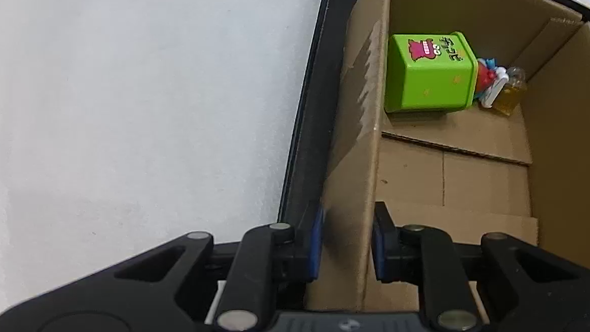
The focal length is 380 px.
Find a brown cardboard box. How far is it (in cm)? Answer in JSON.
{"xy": [458, 168], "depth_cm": 24.1}
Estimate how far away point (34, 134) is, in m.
0.20
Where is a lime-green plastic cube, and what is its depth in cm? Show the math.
Position in the image: (428, 77)
Endpoints: (429, 34), (432, 111)
Apparent size = √((432 - 429)² + (111 - 34)²) = 77 px
Actual size ≈ 4.8 cm
Depth = focal length × actual size / apparent size = 380 × 4.8 / 77 = 23.7 cm
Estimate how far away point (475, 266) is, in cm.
9.2
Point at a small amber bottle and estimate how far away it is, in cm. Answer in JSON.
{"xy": [510, 91], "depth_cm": 25.6}
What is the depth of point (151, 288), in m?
0.06
